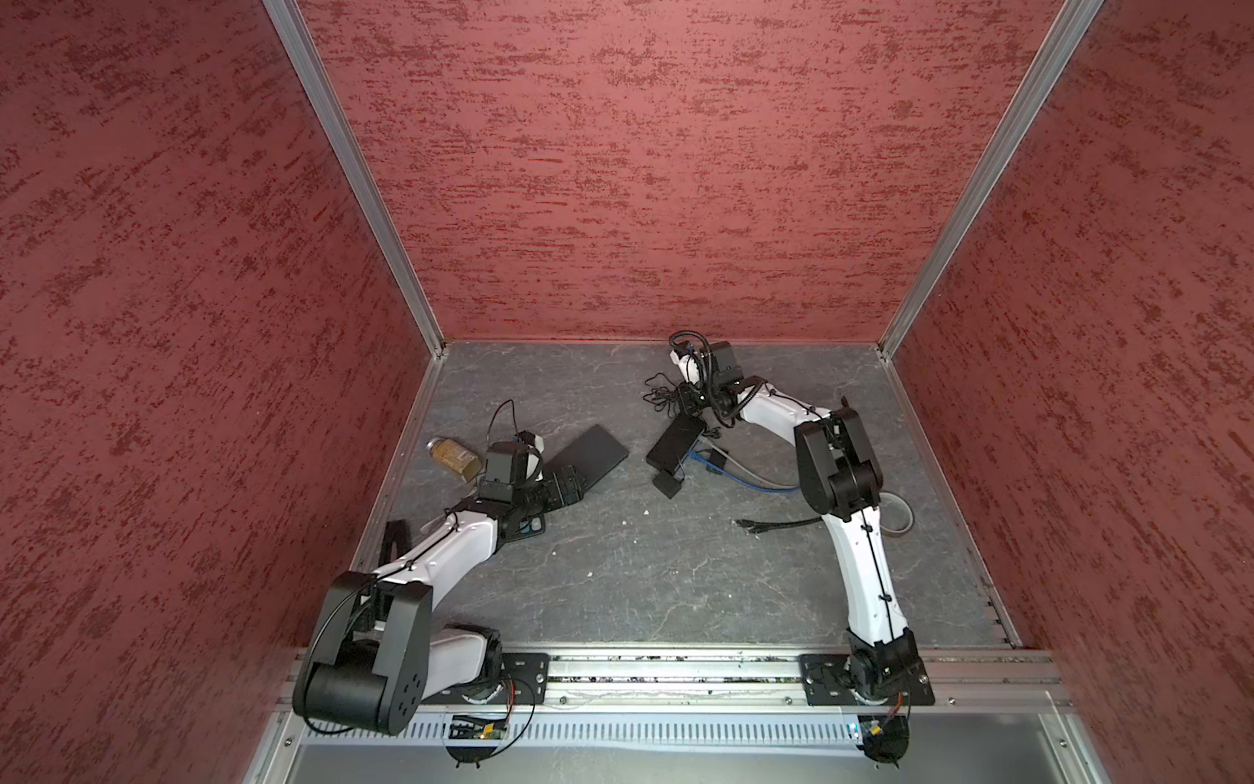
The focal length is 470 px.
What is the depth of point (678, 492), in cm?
96.4
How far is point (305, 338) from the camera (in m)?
0.790
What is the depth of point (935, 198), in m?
0.972
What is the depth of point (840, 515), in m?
0.635
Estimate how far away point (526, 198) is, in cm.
95.8
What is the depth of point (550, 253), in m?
1.063
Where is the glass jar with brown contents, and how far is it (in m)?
(461, 461), 0.957 m
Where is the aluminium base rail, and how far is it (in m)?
(1002, 684), 0.769 m
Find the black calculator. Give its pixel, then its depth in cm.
(532, 522), 90.7 cm
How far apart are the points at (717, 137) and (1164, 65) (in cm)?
60.1
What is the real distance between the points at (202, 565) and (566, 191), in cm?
82.0
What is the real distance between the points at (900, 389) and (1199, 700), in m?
0.751
